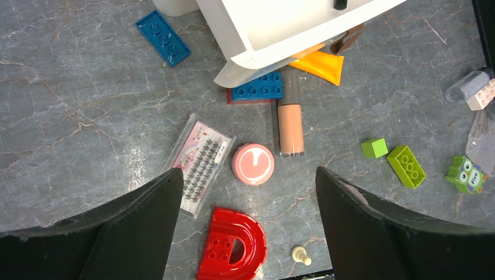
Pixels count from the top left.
gripper close to the flat lash packet seen at [201, 164]: should it move right or left to back off?
A. left B. right
B
Measured from the gripper's fingertips, which is farther: the round pink disc seen at [253, 164] or the orange tube seen at [320, 64]?
A. the round pink disc B. the orange tube
B
right or left: where does the flat lash packet seen at [201, 164] have to go to get to the beige stick seen at [290, 119]?
A. left B. right
B
Given the orange tube seen at [320, 64], is the beige stick seen at [290, 119] down or up from it in the picture?
A. up B. down
B
Does 9 inches of forward motion undershoot the flat lash packet seen at [201, 164], in terms of where the gripper's fingertips end up?
A. No B. Yes
A
Vertically in the image, from the beige stick seen at [290, 119] to the flat lash packet seen at [201, 164]: up or down?
A. down B. up
A
